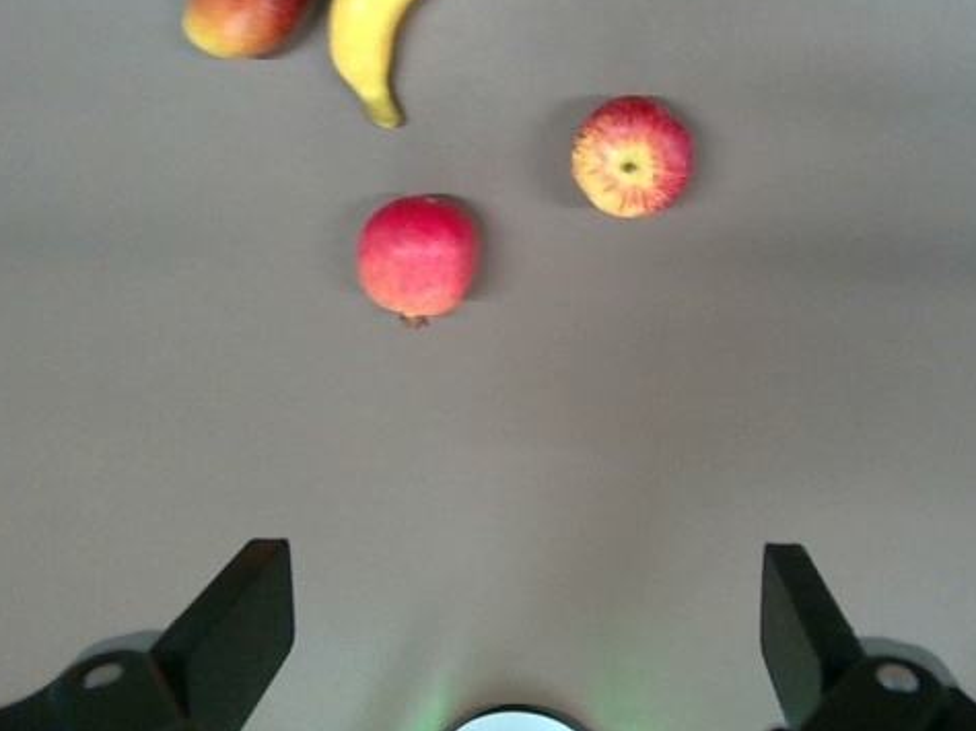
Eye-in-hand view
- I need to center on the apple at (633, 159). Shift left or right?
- Hmm, right.
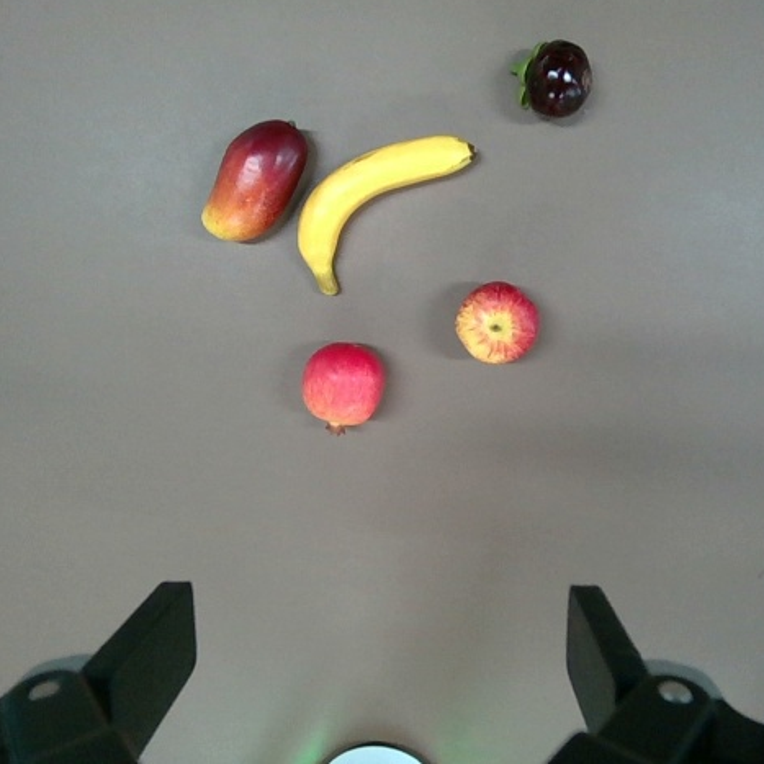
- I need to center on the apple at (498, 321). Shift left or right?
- Hmm, right.
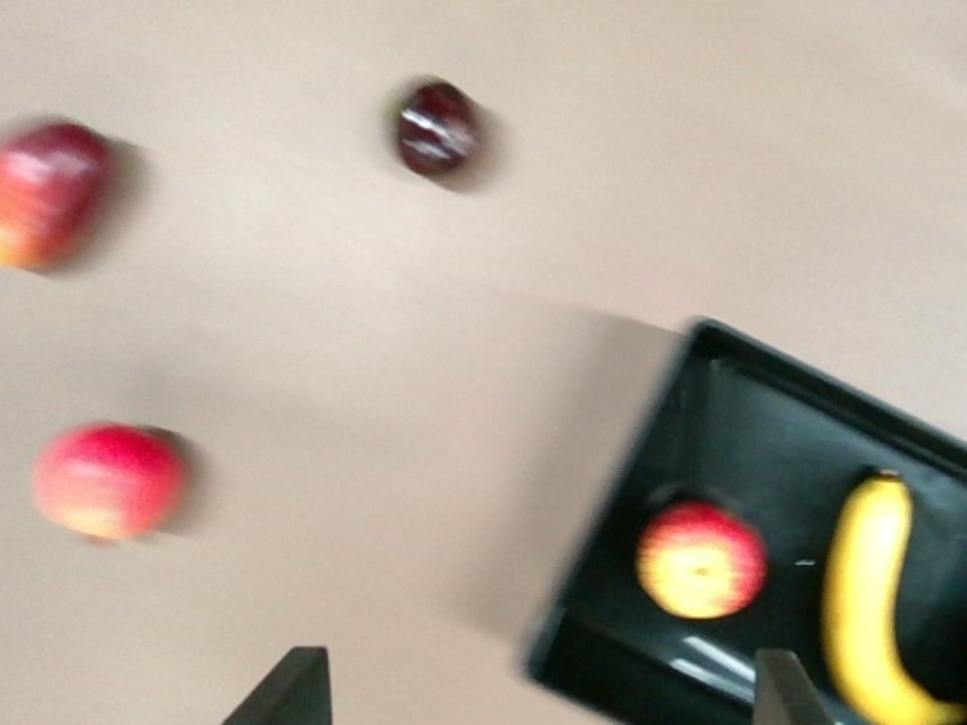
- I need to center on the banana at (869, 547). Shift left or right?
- Hmm, right.
